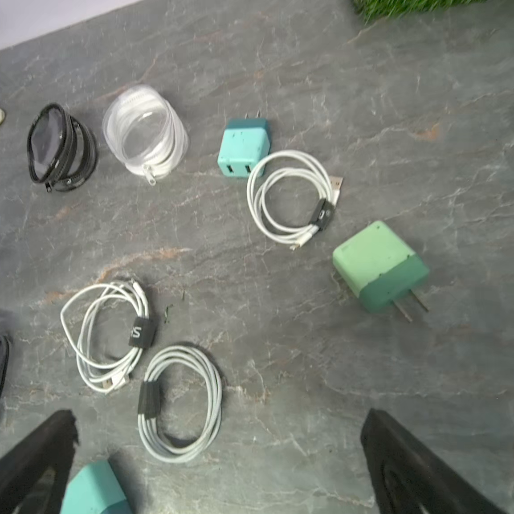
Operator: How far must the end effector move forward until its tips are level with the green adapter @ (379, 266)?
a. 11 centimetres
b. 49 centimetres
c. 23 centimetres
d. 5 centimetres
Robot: a
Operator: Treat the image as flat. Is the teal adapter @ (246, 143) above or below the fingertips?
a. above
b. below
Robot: a
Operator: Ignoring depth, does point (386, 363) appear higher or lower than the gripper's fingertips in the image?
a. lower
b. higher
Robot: b
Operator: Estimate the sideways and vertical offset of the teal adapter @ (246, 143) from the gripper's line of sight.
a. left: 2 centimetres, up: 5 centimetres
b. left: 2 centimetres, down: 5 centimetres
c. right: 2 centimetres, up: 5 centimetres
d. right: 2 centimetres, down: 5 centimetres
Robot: c
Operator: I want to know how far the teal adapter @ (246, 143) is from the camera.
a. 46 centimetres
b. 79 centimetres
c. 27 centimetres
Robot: c
